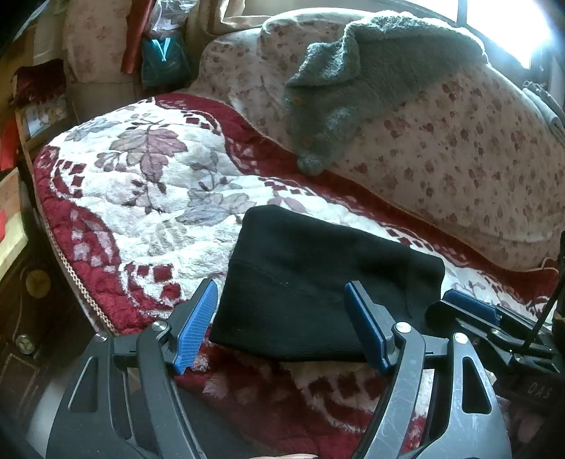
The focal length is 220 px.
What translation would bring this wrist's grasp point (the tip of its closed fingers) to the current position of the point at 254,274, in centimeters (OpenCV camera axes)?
(-2.1, 0.1, 4.5)

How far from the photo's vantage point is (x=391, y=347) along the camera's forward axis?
65 millimetres

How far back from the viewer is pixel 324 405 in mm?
155

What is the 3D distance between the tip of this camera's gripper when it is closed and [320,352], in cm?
6.1

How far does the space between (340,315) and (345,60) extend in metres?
0.522

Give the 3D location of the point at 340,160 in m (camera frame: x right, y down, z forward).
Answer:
(0.145, -0.169, 0.484)

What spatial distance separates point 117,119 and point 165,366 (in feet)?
1.823

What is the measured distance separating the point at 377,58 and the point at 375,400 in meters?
0.657

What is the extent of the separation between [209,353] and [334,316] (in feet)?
0.399

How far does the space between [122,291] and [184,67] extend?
90.7cm

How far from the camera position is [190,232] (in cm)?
29.6

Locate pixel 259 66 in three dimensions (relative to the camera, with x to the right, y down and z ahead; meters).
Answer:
(-0.062, -0.490, 0.512)

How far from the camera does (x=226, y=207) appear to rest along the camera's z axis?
1.155 feet

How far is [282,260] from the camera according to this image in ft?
0.631

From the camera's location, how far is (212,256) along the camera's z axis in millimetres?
264

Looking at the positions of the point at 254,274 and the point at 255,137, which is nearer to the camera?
the point at 254,274

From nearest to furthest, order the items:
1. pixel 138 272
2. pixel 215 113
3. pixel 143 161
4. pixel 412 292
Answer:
1. pixel 412 292
2. pixel 138 272
3. pixel 143 161
4. pixel 215 113

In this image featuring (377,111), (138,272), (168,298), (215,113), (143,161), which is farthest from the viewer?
(215,113)

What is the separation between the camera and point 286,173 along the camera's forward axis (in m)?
0.483

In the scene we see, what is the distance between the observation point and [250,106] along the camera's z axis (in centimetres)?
52.9

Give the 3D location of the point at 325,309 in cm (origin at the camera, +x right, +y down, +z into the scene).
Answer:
(3.9, 6.5, 17.2)

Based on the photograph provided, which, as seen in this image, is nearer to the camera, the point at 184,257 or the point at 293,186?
the point at 184,257

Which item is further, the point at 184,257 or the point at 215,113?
the point at 215,113

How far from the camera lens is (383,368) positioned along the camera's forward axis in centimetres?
6.1

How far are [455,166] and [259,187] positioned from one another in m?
0.485

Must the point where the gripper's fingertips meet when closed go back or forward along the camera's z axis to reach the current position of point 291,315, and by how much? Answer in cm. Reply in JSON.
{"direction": "forward", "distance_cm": 3.2}

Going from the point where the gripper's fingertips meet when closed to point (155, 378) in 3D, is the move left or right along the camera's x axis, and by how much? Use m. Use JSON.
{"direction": "left", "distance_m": 0.038}
